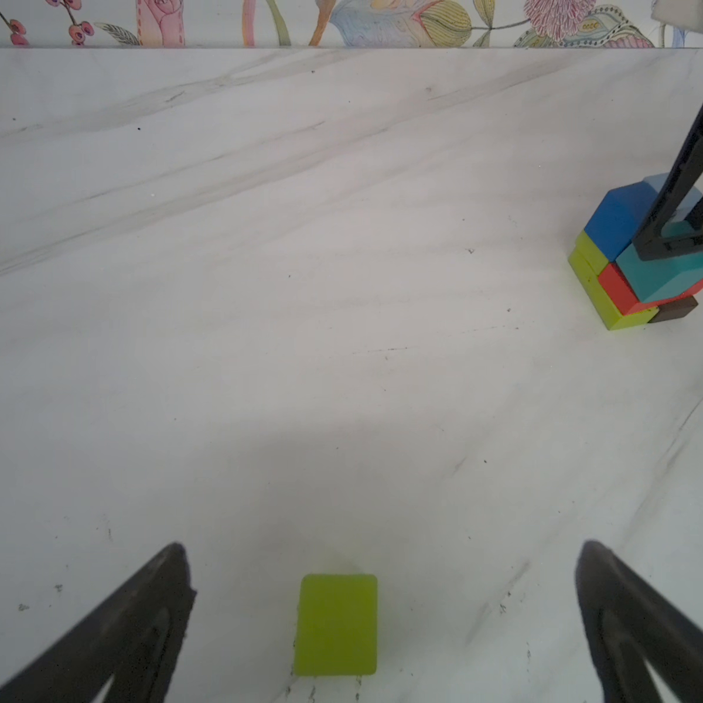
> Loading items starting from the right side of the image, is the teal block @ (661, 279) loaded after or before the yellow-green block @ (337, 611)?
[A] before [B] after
A
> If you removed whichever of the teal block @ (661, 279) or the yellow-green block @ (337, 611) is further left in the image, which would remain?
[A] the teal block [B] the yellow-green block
A
